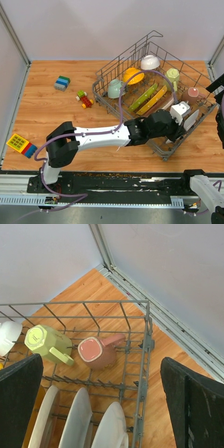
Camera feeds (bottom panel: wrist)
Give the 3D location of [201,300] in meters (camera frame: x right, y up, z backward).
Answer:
(0.194, 0.077, -0.435)

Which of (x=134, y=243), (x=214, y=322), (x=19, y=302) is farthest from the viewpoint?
(x=19, y=302)

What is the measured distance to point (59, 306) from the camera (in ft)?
2.289

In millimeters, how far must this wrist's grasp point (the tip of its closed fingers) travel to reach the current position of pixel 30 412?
59

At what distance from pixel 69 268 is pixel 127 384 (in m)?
0.450

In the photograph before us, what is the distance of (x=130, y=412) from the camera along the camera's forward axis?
0.480 metres

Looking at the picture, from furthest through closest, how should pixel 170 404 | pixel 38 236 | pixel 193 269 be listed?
1. pixel 38 236
2. pixel 193 269
3. pixel 170 404

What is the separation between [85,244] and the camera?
0.674m

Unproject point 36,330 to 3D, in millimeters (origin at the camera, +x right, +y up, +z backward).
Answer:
(-178, 14, -469)

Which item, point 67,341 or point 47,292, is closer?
point 67,341

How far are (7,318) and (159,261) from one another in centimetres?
52.4

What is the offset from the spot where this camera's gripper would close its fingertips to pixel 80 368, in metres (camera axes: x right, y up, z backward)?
(-0.079, -0.076, -0.418)

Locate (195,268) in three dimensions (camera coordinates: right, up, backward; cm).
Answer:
(16.1, 12.8, -38.4)

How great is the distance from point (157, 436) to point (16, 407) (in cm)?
41.3

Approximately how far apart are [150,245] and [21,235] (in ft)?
1.171

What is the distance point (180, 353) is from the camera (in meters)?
0.515

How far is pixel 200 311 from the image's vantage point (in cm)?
47.3

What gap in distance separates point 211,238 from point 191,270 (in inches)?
3.75

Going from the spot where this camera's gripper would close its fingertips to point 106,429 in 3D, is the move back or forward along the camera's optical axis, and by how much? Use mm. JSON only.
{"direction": "forward", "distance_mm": 130}

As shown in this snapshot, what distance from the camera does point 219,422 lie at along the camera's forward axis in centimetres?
6.9

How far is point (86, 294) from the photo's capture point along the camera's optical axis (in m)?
0.694

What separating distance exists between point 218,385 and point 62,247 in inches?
25.91

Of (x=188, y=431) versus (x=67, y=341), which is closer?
(x=188, y=431)

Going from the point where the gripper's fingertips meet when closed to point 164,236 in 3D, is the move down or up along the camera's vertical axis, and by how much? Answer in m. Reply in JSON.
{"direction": "up", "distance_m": 0.214}

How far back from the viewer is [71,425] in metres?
0.288

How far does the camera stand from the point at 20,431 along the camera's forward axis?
0.113 metres

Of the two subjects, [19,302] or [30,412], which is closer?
[30,412]
